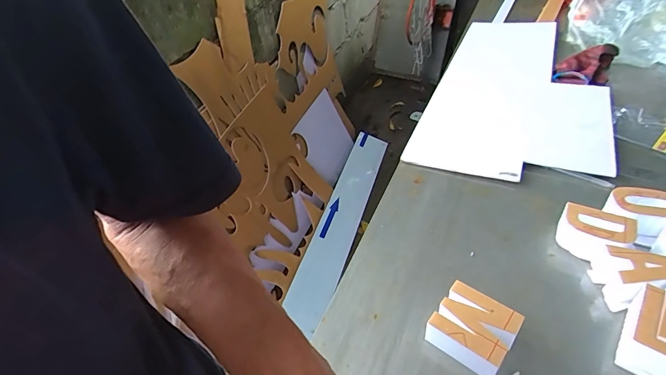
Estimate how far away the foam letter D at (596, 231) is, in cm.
53.4
